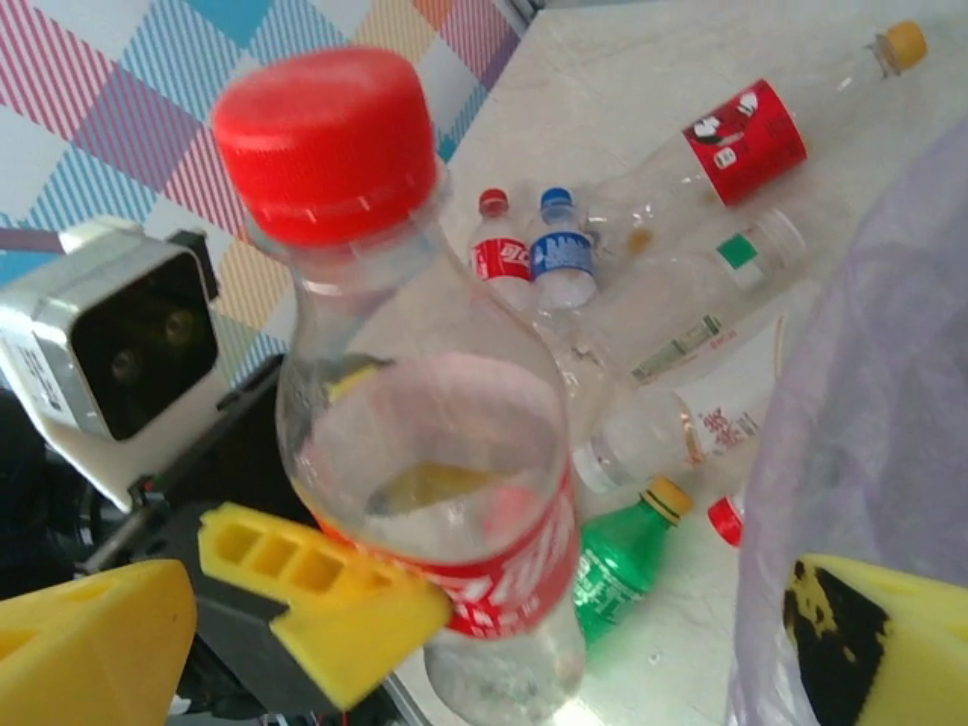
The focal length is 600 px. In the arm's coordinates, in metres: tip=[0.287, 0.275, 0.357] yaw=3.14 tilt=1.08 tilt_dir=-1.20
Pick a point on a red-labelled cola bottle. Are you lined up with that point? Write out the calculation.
Red-labelled cola bottle: pixel (425, 439)
Where the gripper would land if lowered straight down: (827, 661)
Offset right in the picture ~ -0.013 m
Offset up in the picture ~ 0.029 m
Picture right, in the arm's axes = (cos(yaw), sin(yaw)) = (cos(3.14), sin(3.14)) = (-1.000, 0.002)
Picture up, in the arm's axes = (-sin(yaw), cos(yaw)) = (-0.002, -1.000)
Move = offset right * picture right + offset up * picture up = -0.013 * (-1.000, 0.002) + 0.029 * (-0.002, -1.000) = (0.013, -0.029) m
Target = tip + move = (0.287, 0.275) + (0.013, -0.029) = (0.300, 0.246) m
Length of the move = sqrt(0.013**2 + (-0.029)**2) = 0.032 m
Lined up (within 0.02 m)? 0.032 >= 0.02, so no
